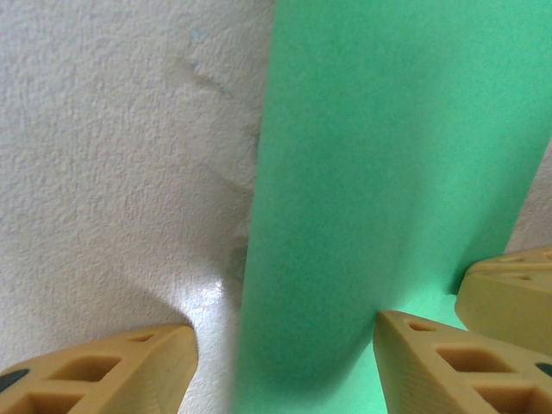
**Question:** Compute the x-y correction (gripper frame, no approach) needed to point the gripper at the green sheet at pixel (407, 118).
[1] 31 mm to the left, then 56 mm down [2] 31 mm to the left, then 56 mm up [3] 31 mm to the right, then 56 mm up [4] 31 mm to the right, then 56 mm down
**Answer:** 3

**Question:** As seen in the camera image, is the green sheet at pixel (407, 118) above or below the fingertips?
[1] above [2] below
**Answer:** 1

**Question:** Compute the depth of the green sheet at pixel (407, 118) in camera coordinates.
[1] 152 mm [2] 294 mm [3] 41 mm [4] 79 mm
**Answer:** 4

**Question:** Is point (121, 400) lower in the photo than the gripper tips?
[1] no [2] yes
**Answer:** 2

